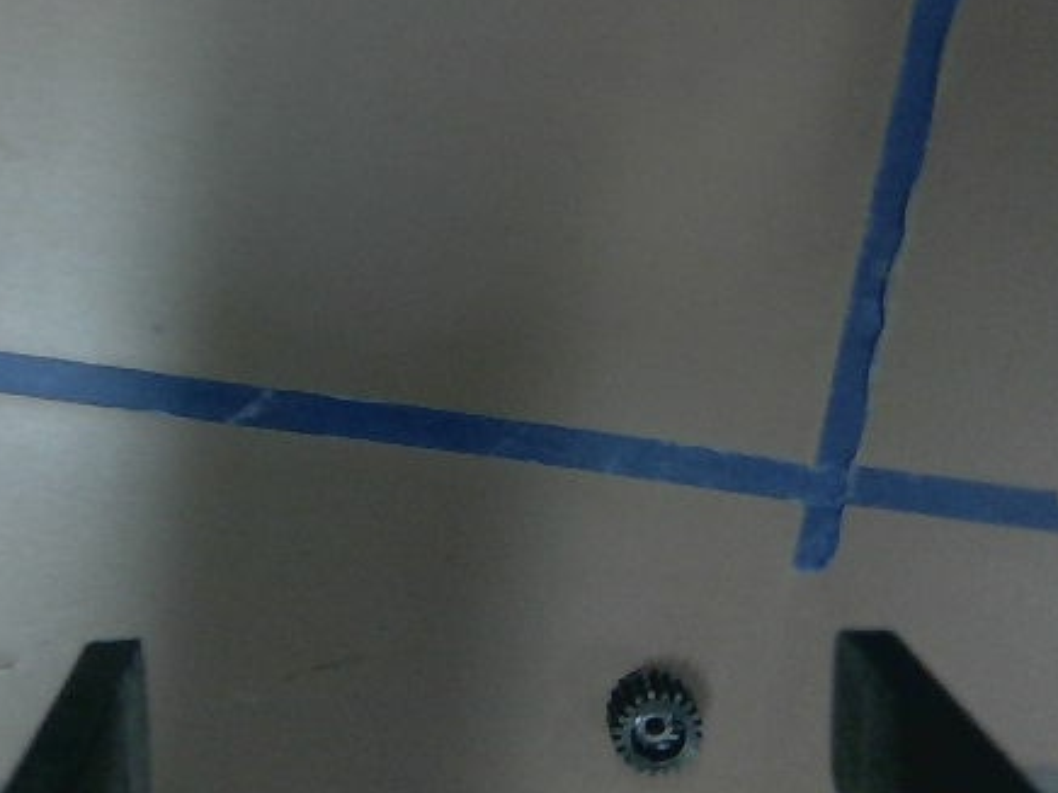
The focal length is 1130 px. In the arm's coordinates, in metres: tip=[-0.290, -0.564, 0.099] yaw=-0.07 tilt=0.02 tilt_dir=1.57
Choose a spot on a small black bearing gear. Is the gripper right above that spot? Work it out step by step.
Small black bearing gear: at (656, 719)
Going straight down, the gripper lands at: (451, 453)
Offset right in the image ≈ 0.049 m
Offset up in the image ≈ -0.066 m
Image right, in the arm's axes = (cos(yaw), sin(yaw)) = (cos(-0.07), sin(-0.07)) = (0.998, -0.070)
Image up, in the arm's axes = (-sin(yaw), cos(yaw)) = (0.070, 0.998)
Move = offset right × image right + offset up × image up = 0.049 × (0.998, -0.070) + (-0.066) × (0.070, 0.998) = (0.044, -0.069) m
Goal = tip + move = (-0.290, -0.564) + (0.044, -0.069) = (-0.246, -0.633) m
Distance to move = √(0.044² + (-0.069)²) = 0.082 m
Lined up (within 0.02 m)? 0.082 ≥ 0.02, so no
